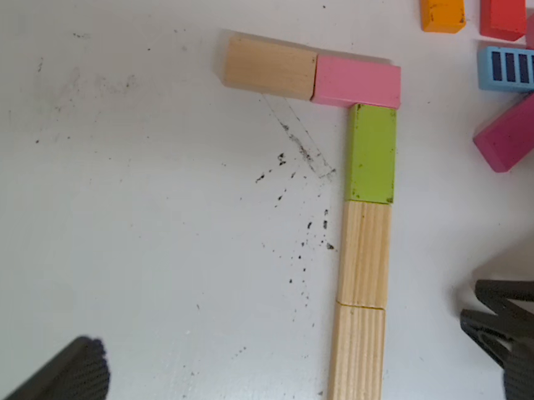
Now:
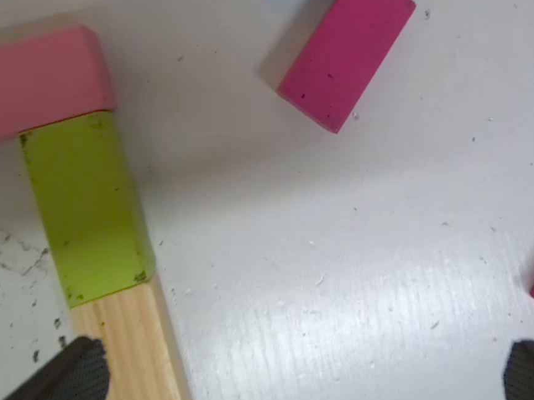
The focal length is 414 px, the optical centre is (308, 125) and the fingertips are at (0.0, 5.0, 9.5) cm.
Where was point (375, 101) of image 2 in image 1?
[522, 167]
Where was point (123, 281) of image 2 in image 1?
[380, 198]
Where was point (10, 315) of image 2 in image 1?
[305, 196]
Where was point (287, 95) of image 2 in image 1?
[476, 144]
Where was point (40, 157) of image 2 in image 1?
[362, 118]
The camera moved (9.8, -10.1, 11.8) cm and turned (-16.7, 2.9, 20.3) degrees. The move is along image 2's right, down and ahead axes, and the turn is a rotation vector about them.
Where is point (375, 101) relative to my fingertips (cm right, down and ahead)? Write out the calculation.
In image 1: (522, 167)
Lens distortion: small
With the camera's turn undone = (522, 167) rotated by (16.7, -2.9, -20.3) degrees = (484, -27)
Disparity in y = -27 - 101 = -128 px
Pixels from centre = -27 - 125 = -152 px
Depth = (focal length * move down - pixels from centre * move ahead) / disparity = (414 * (-10.1) - (-152) * 11.8) / (-128) = (-4181.4 - (-1793.6)) / (-128) = -2387.8 / (-128) = 18.7 cm
Right of the camera = (x - centre x) * depth / focal length = (375 - 308) * 18.7 / 414 = 3.0 cm
Down from the camera = (y - centre y) * depth / focal length = (101 - 125) * 18.7 / 414 = -1.1 cm
Offset = (right, down, depth) - fingertips = (3.0, -1.1, 18.7) - (0.0, 5.0, 9.5) = (3.0, -6.1, 9.2) cm
Between the fingers? no
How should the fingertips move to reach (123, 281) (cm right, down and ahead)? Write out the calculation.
In image 1: (380, 198)
Lens distortion: small
With the camera's turn undone = (380, 198) rotated by (16.7, -2.9, -20.3) degrees = (358, 53)
Disparity in x = 358 - 123 = 235 px
Pixels from centre = 358 - 308 = 50 px
Depth = (focal length * move right - pixels from centre * move ahead) / disparity = (414 * 9.8 - 50 * 11.8) / 235 = (4057.2 - 590) / 235 = 3467.2 / 235 = 14.8 cm
Right of the camera ≈ -6.6 cm
Down from the camera ≈ 5.3 cm
Offset = (right, down, depth) - fingertips = (-6.6, 5.3, 14.8) - (0.0, 5.0, 9.5) = (-6.6, 0.3, 5.3) cm
Between the fingers? no
